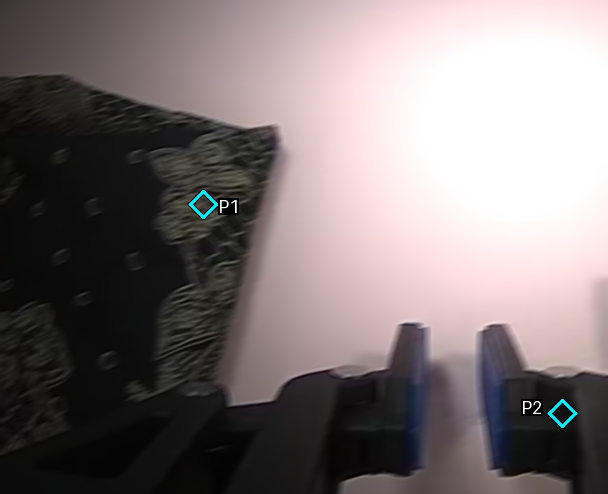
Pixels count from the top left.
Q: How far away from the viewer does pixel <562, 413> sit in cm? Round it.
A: 10cm
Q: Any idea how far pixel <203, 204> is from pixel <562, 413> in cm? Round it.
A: 15cm
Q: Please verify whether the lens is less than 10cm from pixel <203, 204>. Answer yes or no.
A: no
